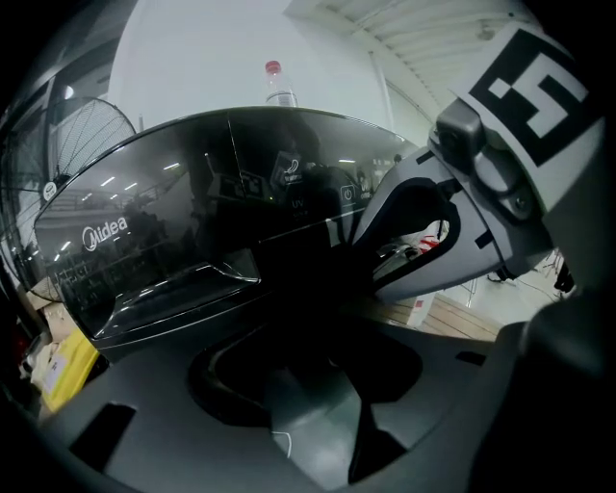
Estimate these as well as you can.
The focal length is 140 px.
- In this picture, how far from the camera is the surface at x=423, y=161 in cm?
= 8
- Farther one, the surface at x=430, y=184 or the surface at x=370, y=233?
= surface at x=370, y=233
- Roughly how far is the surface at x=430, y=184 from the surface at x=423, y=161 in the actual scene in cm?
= 2
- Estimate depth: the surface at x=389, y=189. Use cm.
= 11
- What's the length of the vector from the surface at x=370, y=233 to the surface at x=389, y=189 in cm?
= 4
